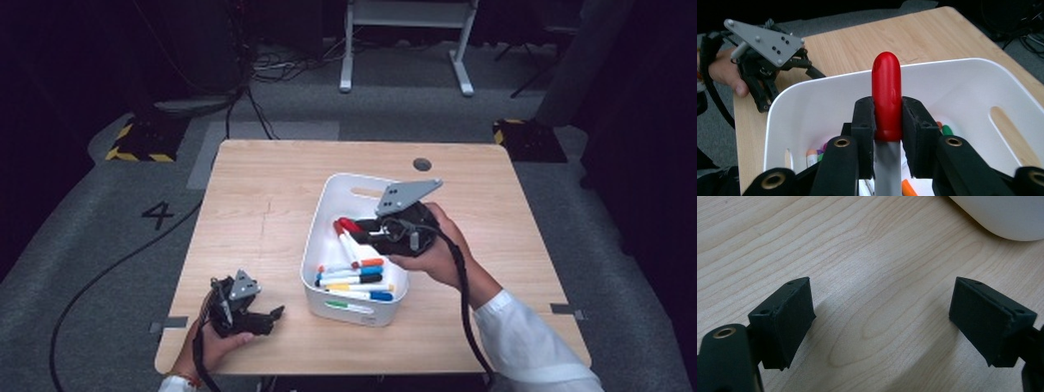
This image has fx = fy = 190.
Depth to the red-capped white marker @ (886, 95), please.
3.8in
Identify whichever of the surface at (840, 65) and the surface at (745, 123) lies farther from the camera.
The surface at (840, 65)
depth of the surface at (973, 133)
10.6in
Depth reading at the surface at (706, 43)?
10.4in
Need depth of the surface at (766, 119) from the camera.
12.4in
Along the viewing direction, how far away is the surface at (802, 118)?
8.5in
What distance is the surface at (894, 18) from the camera at?
19.7in
